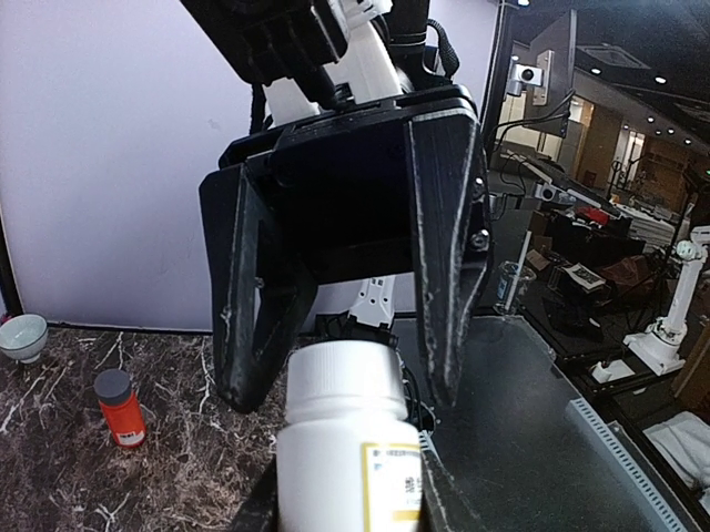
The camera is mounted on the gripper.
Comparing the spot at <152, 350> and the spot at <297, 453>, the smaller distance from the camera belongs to the spot at <297, 453>.
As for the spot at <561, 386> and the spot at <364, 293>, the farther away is the spot at <561, 386>.
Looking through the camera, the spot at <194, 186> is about 64.8 cm away.
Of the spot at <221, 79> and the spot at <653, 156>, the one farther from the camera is the spot at <653, 156>.
